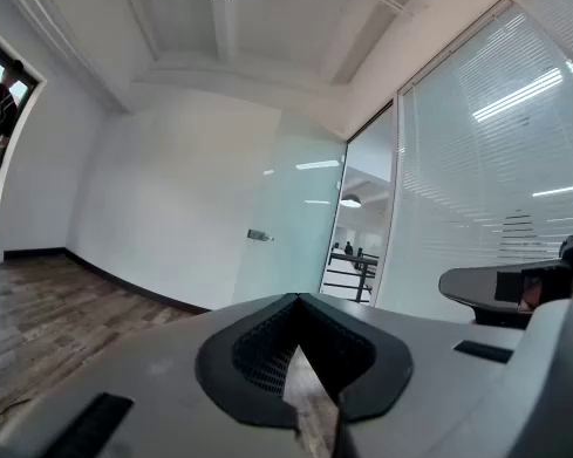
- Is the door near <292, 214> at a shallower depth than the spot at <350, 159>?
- yes
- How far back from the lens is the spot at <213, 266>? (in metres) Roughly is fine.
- 1.78 metres
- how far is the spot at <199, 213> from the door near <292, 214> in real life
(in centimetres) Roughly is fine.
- 96 centimetres
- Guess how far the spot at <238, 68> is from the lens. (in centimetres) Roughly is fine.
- 183 centimetres
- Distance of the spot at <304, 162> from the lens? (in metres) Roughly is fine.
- 1.80 metres
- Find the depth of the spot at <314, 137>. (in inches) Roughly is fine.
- 71 inches
